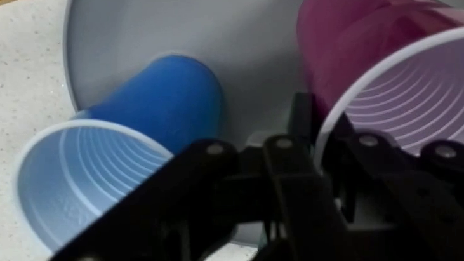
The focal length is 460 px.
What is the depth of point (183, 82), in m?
0.262
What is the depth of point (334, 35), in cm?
17.8
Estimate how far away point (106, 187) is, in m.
0.262
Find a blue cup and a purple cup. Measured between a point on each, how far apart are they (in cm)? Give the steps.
Blue cup: pixel (92, 155), depth ≈ 25.9 cm
Purple cup: pixel (431, 72), depth ≈ 21.4 cm
Gap in the image plane ≈ 17.6 cm
Depth gap = 25.9 - 21.4 = 4.5 cm
Total distance = sqrt(gap in the image plane^2 + depth gap^2) = sqrt(17.6^2 + 4.5^2) = 18.2 cm
